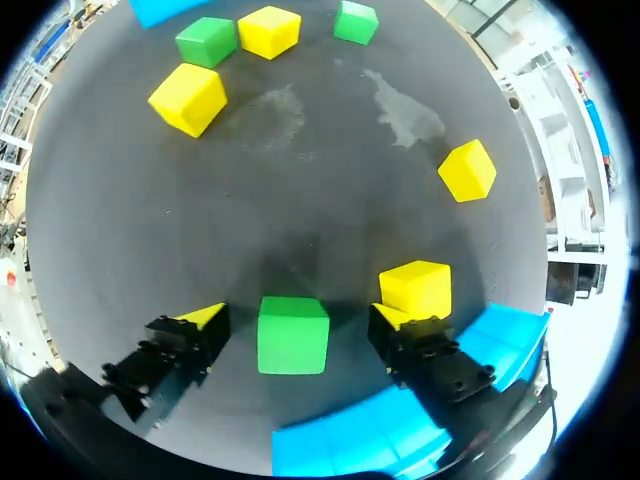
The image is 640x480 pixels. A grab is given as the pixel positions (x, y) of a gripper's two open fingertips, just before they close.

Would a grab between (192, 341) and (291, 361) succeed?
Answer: No

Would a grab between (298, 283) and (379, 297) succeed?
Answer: No

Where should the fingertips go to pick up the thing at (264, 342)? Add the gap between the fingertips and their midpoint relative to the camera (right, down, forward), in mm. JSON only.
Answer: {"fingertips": [[241, 320], [339, 327]], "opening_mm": 50, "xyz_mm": [-8, 46, 98]}

